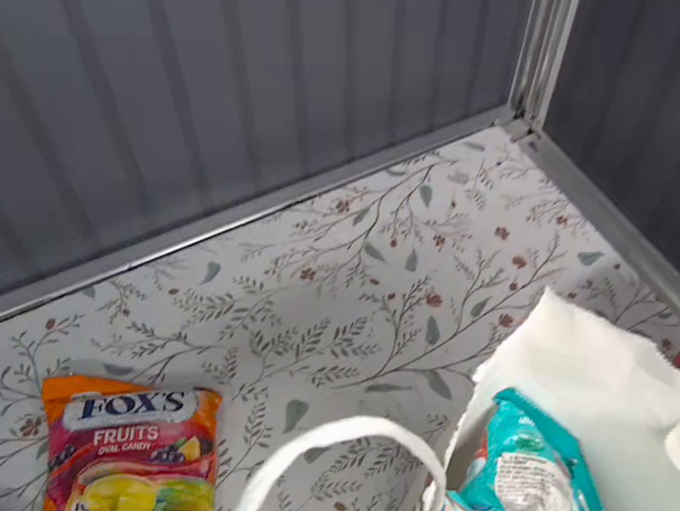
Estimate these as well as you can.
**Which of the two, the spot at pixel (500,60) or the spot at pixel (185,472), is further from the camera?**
the spot at pixel (500,60)

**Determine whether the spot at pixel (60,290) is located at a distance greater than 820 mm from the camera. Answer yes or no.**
no

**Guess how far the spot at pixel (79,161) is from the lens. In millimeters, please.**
roughly 580 mm

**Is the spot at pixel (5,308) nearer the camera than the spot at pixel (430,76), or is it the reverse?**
the spot at pixel (5,308)

